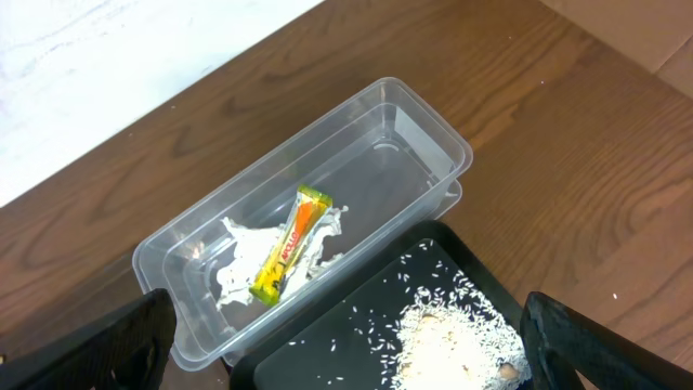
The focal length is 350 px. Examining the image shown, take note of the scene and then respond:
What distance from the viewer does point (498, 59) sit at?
1.612 feet

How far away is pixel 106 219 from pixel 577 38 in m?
0.694

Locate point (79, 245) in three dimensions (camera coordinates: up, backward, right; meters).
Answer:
(-0.067, -0.455, -0.345)

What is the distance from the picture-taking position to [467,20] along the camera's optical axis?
1.725ft

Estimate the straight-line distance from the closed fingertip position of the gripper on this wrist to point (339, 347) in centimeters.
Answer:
30.1

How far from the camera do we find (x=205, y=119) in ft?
1.676

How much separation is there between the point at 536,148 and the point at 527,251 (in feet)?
0.438

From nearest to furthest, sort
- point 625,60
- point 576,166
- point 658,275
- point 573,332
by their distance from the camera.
point 573,332 < point 658,275 < point 576,166 < point 625,60

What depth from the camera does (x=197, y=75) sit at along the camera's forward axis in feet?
1.759

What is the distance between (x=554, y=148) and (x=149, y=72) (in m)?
0.545

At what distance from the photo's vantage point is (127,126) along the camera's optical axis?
52.3cm

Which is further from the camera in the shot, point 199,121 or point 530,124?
point 199,121

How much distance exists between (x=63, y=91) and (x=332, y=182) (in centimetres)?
35.5

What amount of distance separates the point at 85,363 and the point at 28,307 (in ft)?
1.677

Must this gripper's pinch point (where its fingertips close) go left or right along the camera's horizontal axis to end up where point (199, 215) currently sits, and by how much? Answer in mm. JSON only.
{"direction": "left", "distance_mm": 144}

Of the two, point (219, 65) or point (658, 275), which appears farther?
point (219, 65)

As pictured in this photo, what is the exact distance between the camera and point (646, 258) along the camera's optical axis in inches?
14.60

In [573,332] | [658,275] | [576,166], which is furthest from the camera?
[576,166]

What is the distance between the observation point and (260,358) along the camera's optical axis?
37.3cm

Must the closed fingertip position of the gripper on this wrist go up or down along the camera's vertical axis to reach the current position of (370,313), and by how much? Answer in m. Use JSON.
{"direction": "down", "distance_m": 0.093}

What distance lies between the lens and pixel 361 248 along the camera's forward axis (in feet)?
1.117

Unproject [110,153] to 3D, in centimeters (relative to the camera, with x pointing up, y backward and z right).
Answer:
(5.9, -50.7, -33.8)

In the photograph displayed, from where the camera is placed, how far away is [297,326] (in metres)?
0.379

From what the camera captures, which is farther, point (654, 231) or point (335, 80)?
point (335, 80)

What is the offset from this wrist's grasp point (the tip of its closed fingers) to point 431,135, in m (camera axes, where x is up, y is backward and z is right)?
(0.094, -0.266, 0.090)

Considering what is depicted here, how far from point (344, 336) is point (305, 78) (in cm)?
35.7

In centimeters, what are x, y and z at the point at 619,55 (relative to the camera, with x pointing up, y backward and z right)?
(18.8, -47.2, 37.5)
